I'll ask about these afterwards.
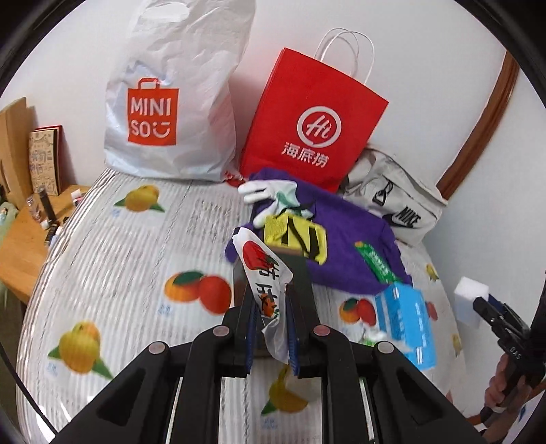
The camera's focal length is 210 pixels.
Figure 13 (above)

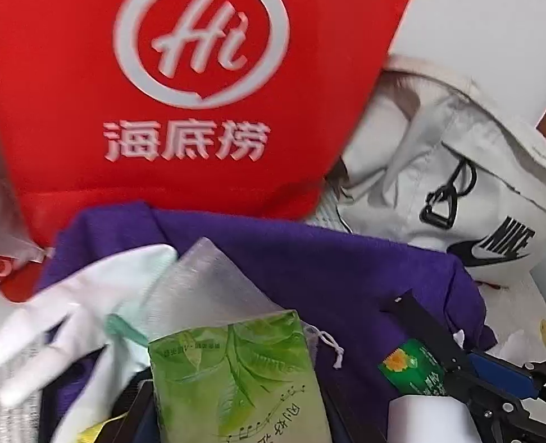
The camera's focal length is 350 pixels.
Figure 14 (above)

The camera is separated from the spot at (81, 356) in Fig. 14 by 134 millimetres.
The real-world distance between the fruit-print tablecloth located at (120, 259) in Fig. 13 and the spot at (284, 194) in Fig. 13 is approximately 277 millimetres.
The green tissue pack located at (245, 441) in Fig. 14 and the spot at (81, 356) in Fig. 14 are 100 millimetres apart.
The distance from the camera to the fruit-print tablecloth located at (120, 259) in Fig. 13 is 219 millimetres.
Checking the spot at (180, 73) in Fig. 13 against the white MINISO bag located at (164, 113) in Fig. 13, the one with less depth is the spot at (180, 73) in Fig. 13.
